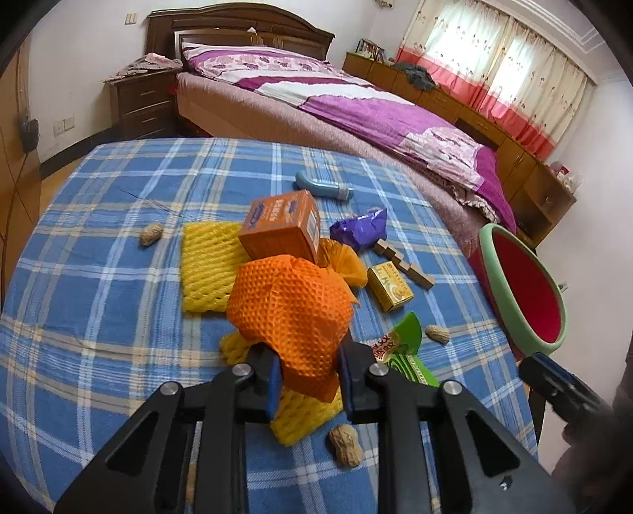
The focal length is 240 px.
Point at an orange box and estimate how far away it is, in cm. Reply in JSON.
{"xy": [282, 223], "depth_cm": 15.9}
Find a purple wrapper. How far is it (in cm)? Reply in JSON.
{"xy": [359, 233], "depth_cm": 22.6}
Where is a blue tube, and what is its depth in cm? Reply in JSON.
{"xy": [339, 191], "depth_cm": 27.9}
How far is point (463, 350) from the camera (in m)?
0.197
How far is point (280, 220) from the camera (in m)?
0.162
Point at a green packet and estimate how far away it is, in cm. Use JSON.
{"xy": [396, 348], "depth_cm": 17.1}
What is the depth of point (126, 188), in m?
0.209
